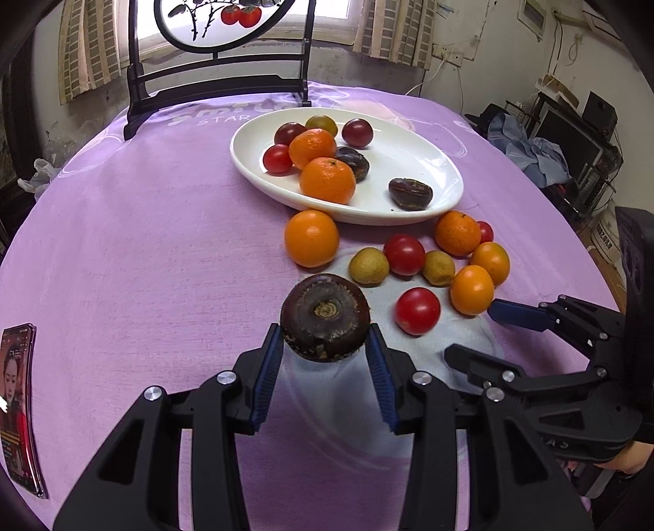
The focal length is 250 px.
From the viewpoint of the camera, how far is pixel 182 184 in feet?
0.734

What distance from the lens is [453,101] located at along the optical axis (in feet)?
3.212

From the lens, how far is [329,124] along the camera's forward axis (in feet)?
0.890

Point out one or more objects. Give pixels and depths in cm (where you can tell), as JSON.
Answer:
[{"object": "round painted screen", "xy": [220, 20]}, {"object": "smartphone", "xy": [18, 404]}, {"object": "black wooden stand", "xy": [216, 77]}, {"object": "purple tablecloth", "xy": [143, 244], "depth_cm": 17.2}]

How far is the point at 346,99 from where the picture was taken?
0.438 m

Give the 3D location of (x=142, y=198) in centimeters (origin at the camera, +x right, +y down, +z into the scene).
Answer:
(-18.8, -7.4, 20.5)

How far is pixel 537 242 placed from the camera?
242mm

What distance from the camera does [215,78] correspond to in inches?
29.86

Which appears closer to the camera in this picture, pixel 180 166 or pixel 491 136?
pixel 180 166

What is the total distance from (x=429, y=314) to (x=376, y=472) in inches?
3.88

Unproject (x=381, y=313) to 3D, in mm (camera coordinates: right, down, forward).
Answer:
(39, 30, 164)

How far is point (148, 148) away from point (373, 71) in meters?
1.042

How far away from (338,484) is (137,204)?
11.27 inches

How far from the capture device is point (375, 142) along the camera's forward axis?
1.035 ft

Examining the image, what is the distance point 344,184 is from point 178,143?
0.856ft

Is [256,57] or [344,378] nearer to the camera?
[344,378]

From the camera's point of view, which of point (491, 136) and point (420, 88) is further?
point (420, 88)

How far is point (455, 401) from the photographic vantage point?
6.8 centimetres
